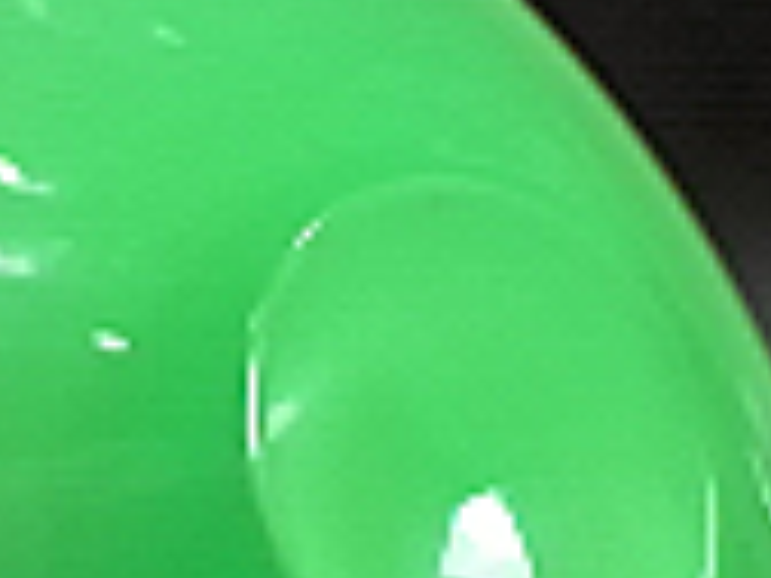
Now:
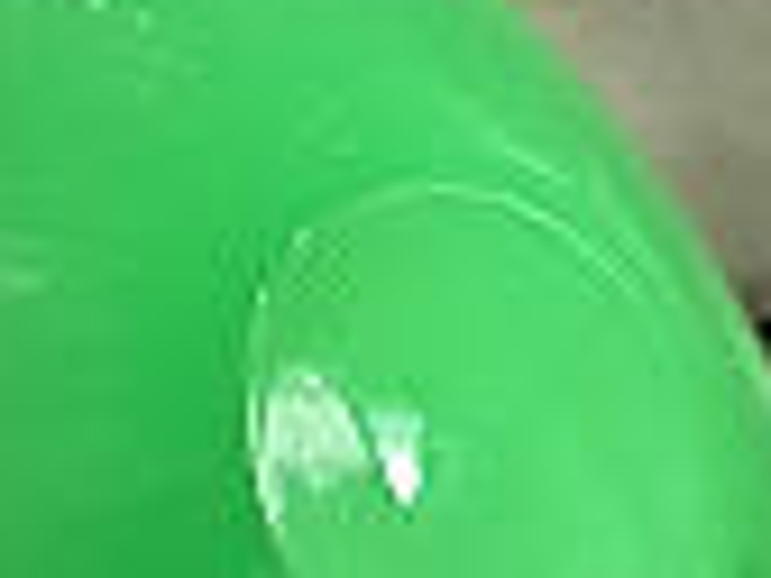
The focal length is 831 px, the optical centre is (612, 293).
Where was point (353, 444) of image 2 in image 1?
out of view
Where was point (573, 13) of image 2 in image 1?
out of view
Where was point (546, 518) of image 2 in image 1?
out of view
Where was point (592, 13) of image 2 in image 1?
out of view
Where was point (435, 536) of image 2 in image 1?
out of view
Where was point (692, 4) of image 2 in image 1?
out of view
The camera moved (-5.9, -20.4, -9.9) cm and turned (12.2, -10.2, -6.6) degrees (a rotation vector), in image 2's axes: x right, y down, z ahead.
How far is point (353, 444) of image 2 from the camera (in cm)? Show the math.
Same point in image 1: out of view, so can't triangulate
Depth: about 18.7 cm
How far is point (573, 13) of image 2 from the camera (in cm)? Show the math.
Same point in image 1: out of view, so can't triangulate
Depth: about 118.8 cm
